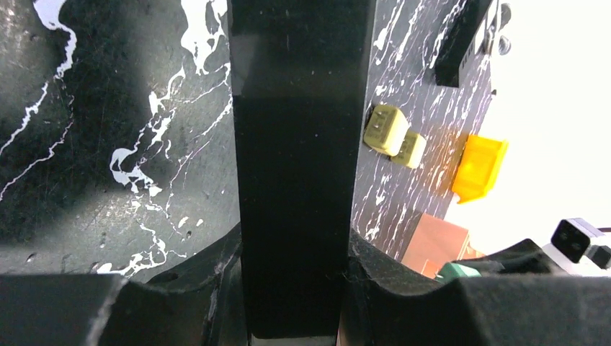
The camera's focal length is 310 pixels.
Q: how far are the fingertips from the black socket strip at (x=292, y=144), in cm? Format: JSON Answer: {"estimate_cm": 7.4}
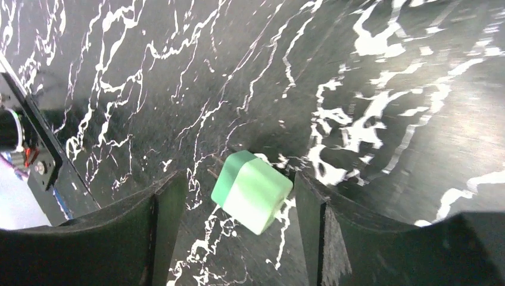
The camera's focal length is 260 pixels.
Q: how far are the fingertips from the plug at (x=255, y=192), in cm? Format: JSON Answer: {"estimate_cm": 2.6}
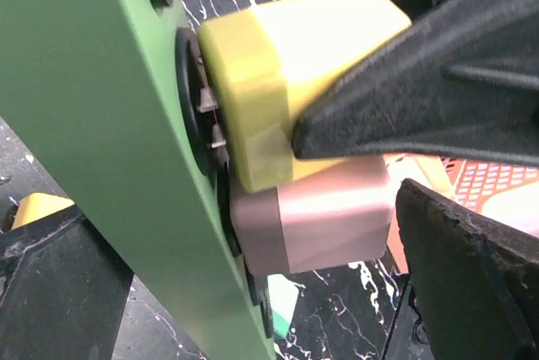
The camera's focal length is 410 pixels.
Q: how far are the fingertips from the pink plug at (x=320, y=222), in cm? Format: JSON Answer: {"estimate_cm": 5.0}
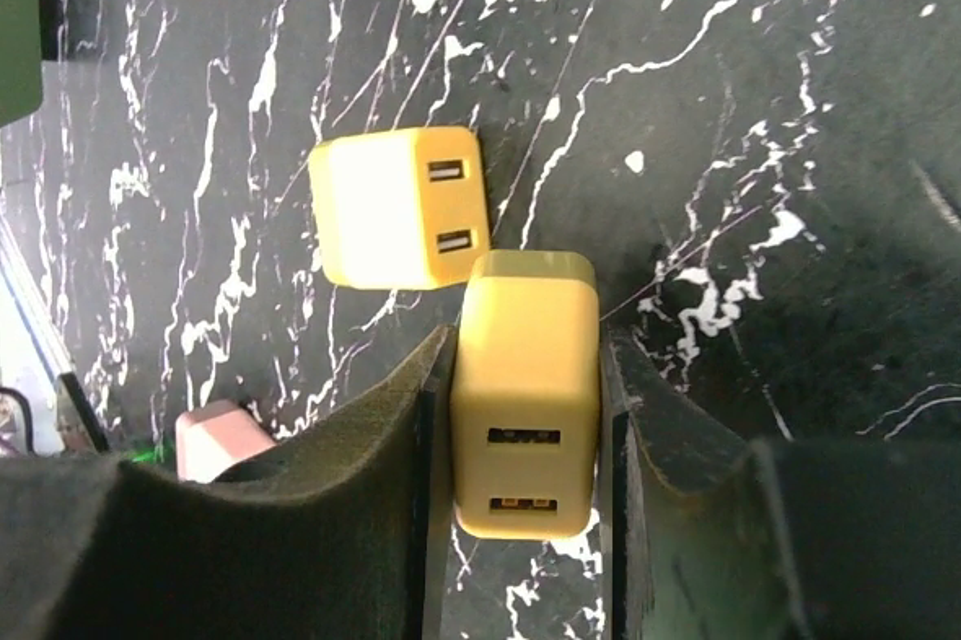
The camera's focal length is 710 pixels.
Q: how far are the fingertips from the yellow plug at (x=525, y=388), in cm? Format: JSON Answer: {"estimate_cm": 3.2}
